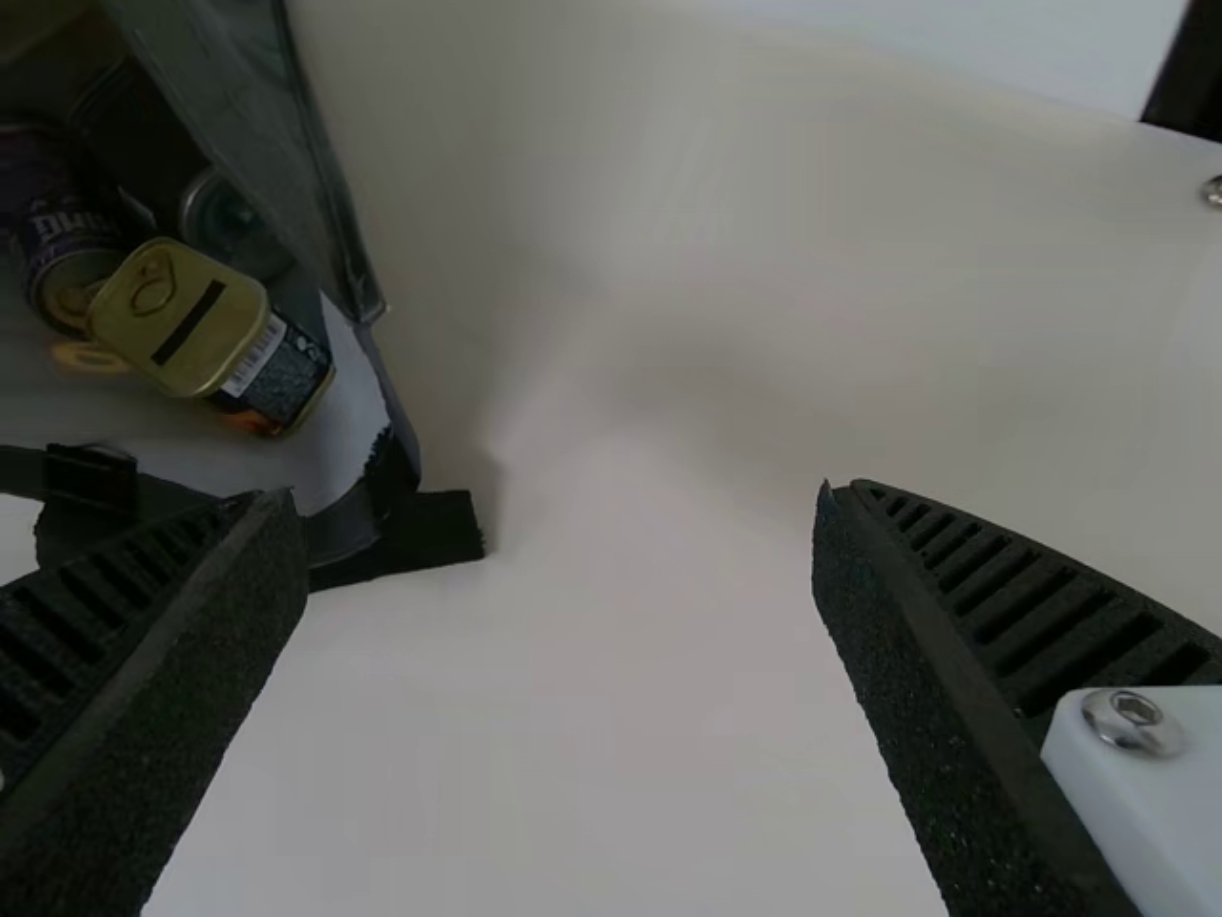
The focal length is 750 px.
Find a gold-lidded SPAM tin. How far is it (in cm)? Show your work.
Location: (193, 323)
Opposite edges: (171, 394), (257, 282)
Span in pixels = sqrt((257 - 171)^2 + (394 - 282)^2) = 141 px
True span: about 5.6 cm
Distance = focal length * true span / span in pixels = 750 * 5.6 / 141 = 29.8 cm
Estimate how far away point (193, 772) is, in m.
0.081
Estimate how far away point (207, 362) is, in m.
0.295
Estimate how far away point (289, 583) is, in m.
0.111
